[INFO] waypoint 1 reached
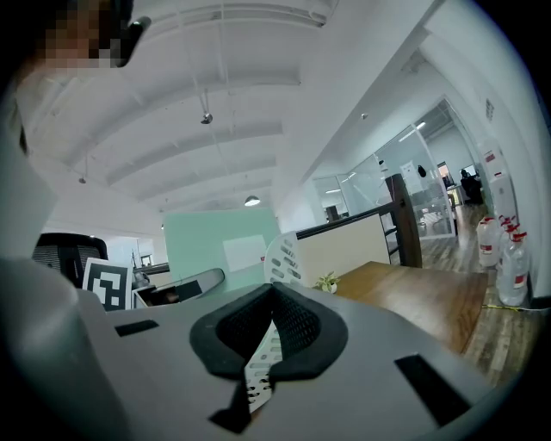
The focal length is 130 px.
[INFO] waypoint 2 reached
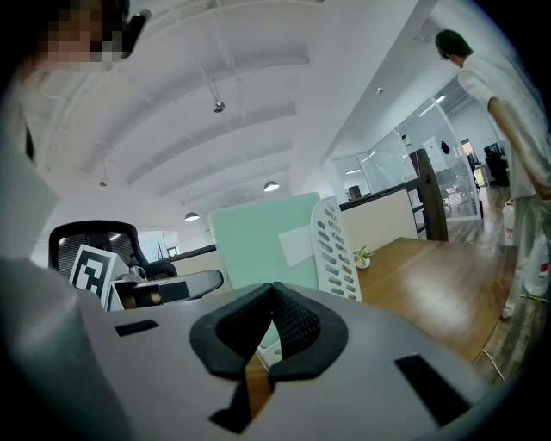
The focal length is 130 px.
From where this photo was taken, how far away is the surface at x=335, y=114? 5.3 ft.
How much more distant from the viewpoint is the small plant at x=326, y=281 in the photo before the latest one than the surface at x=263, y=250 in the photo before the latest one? 0.7 ft.
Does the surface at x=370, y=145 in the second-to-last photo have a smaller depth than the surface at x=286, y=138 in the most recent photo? Yep.
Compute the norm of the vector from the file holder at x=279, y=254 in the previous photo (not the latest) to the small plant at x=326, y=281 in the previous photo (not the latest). 1.2 ft.
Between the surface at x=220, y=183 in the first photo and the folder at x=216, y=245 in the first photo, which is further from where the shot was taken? The surface at x=220, y=183 in the first photo.
